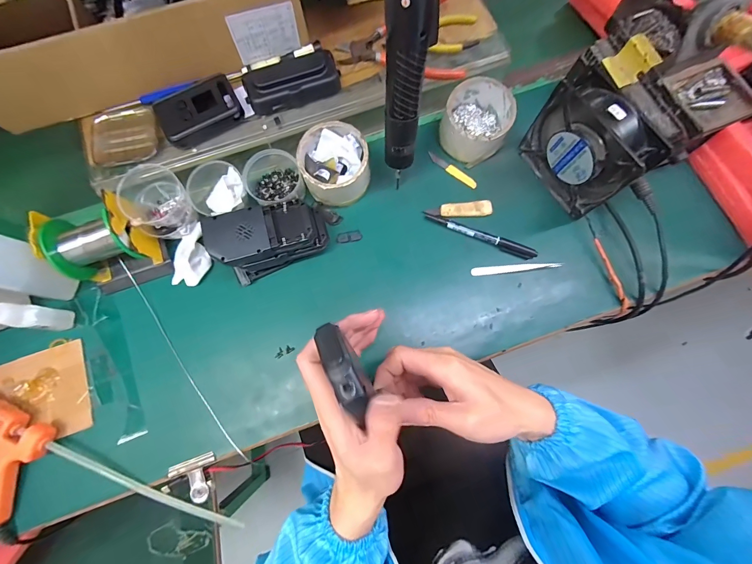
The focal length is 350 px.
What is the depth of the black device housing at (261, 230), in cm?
37.8
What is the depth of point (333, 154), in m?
0.378
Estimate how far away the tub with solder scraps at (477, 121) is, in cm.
42.9
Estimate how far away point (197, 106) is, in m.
0.369
